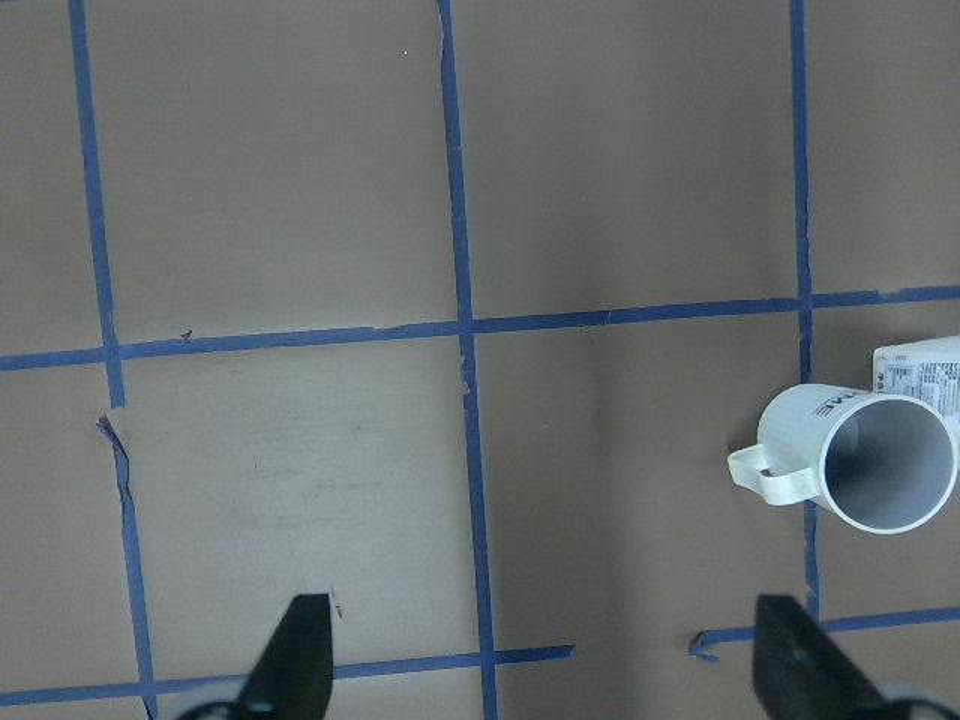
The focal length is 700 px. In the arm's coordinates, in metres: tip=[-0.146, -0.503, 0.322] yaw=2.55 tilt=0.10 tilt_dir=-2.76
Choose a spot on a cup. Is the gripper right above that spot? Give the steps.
Cup: pixel (872, 456)
Spot straight below the gripper: (479, 432)
Error right in the image ≈ 0.263 m
Error up in the image ≈ -0.020 m
Image right, in the arm's axes = (cos(yaw), sin(yaw)) = (cos(2.55), sin(2.55)) = (-0.830, 0.558)
Image up, in the arm's axes = (-sin(yaw), cos(yaw)) = (-0.558, -0.830)
Move = error right * image right + error up * image up = 0.263 * (-0.830, 0.558) + (-0.020) * (-0.558, -0.830) = (-0.207, 0.163) m
Goal = tip + move = (-0.146, -0.503) + (-0.207, 0.163) = (-0.353, -0.340) m
Length of the move = sqrt((-0.207)^2 + 0.163^2) = 0.263 m
Lined up (within 0.02 m)? 0.263 >= 0.02, so no
